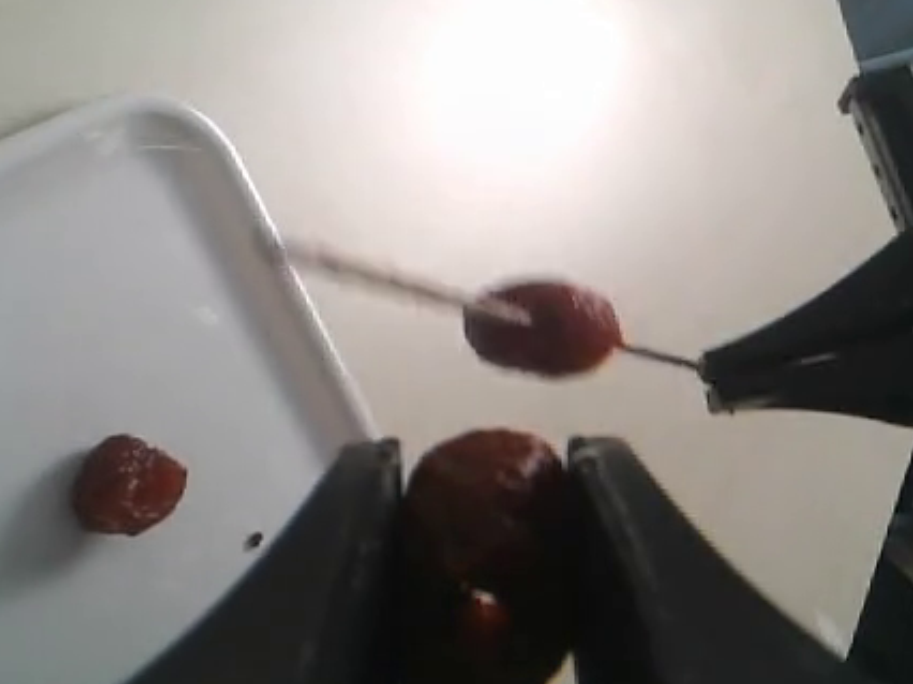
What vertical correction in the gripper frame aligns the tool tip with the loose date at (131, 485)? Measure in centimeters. You'd move 7.4cm down.
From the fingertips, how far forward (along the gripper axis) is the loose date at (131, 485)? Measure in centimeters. I'd say 11.6cm.
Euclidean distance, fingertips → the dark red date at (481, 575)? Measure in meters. The dark red date at (481, 575) is 0.021m away.
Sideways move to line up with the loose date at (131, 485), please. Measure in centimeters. Just about 8.3cm to the left.
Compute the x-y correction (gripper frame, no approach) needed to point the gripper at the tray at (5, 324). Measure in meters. Shift 0.113m to the left and 0.038m down.
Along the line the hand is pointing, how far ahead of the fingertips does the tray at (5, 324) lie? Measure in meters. Roughly 0.130m ahead of the tips.
